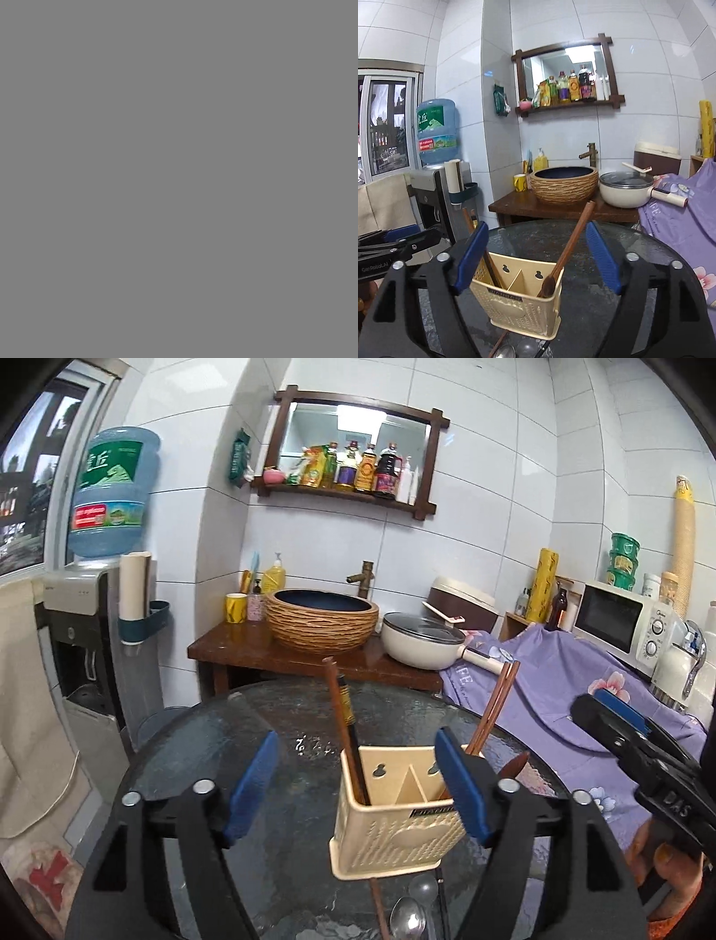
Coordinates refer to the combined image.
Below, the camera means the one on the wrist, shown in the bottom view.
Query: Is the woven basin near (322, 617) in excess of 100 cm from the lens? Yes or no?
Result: No
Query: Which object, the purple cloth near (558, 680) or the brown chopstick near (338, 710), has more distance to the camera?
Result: The purple cloth
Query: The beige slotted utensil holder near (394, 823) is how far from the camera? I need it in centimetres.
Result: 19.2 cm
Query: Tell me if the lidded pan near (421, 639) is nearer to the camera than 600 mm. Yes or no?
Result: No
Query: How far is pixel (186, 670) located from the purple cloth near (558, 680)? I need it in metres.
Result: 1.300 m
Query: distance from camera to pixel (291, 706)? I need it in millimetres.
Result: 559 mm
